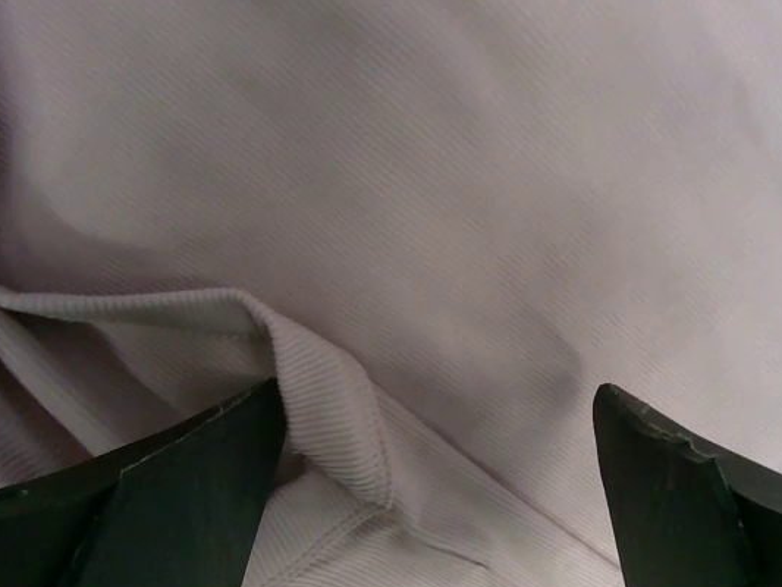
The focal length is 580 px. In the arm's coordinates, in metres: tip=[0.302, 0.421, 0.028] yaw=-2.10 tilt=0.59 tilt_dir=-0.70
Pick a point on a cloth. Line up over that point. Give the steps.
Cloth: pixel (454, 201)
Spot straight below the gripper: (436, 386)
Gap right in the image ≈ 0.003 m
Gap up in the image ≈ 0.050 m
Image right, in the arm's axes = (cos(yaw), sin(yaw)) = (cos(-2.10), sin(-2.10)) = (-0.505, -0.863)
Image up, in the arm's axes = (-sin(yaw), cos(yaw)) = (0.863, -0.505)
Move = gap right × image right + gap up × image up = 0.003 × (-0.505, -0.863) + 0.050 × (0.863, -0.505) = (0.042, -0.028) m
Target = tip + move = (0.302, 0.421) + (0.042, -0.028) = (0.344, 0.393) m
Distance to move = √(0.042² + (-0.028)²) = 0.050 m
Lined up to begin with (within 0.02 m)? 0.050 ≥ 0.02, so no
